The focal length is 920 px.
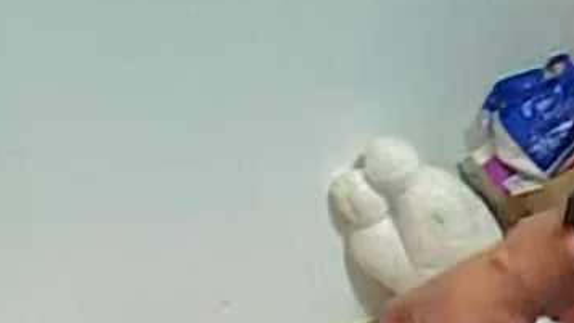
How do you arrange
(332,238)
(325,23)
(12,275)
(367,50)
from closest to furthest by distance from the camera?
(325,23), (367,50), (12,275), (332,238)

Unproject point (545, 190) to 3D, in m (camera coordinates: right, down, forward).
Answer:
(0.447, 0.050, 1.618)

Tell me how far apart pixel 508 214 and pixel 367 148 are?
0.292 meters

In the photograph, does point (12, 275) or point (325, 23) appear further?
point (12, 275)

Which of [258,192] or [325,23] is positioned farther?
[258,192]

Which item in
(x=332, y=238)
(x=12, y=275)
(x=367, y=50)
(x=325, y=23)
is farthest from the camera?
(x=332, y=238)

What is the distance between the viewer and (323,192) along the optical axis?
1.567 m

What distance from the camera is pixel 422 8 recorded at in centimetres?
133.8

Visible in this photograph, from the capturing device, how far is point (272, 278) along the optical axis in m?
1.639

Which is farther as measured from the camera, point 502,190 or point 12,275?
point 502,190

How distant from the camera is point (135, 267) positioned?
1.492 metres

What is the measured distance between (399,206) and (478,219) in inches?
5.24

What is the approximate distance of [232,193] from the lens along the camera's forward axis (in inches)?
56.02

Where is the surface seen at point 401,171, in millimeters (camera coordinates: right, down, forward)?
(190, 16, 1549)

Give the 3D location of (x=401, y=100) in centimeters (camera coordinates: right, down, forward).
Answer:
(18.5, -9.9, 150.8)

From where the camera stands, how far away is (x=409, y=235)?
1.590 m

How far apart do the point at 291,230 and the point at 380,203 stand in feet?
0.513

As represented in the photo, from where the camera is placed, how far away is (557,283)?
0.544m

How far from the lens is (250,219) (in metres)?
1.496

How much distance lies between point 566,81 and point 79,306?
3.149 ft

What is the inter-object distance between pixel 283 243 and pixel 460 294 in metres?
1.054

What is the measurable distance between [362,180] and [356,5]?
1.434 ft

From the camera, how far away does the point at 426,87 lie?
1.533 meters
